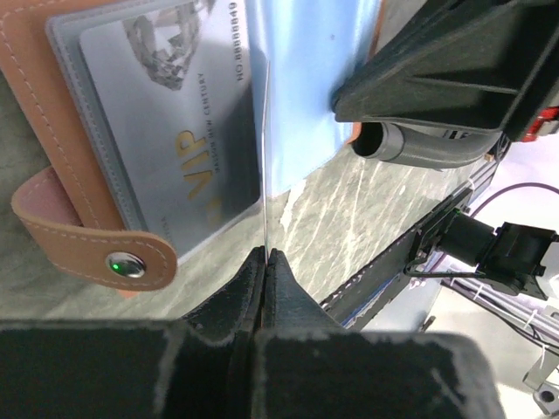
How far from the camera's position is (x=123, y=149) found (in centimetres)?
11.0

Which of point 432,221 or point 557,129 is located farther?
point 432,221

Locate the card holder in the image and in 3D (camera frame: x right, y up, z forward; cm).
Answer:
[12,52], at (-6.0, 3.5, 8.5)

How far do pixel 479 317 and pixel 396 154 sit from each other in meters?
0.87

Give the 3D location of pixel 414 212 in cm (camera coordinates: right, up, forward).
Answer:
(15.2, -0.3, 42.0)

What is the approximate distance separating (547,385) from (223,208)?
3.264ft

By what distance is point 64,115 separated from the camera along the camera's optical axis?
9.8 cm

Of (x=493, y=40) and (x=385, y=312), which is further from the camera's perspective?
(x=385, y=312)

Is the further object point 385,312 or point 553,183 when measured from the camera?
point 553,183

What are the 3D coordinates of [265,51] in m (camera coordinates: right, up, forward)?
(-0.005, 0.058, 0.139)

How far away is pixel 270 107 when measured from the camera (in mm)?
155

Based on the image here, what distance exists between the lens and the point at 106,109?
102 millimetres

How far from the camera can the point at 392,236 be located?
0.40 metres

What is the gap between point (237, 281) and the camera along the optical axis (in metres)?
0.11

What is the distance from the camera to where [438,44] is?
0.15 metres

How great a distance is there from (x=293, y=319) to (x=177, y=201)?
0.238ft

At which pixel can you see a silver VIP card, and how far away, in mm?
(178,131), 123 mm

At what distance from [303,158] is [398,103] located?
0.05 meters

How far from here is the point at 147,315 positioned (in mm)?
164
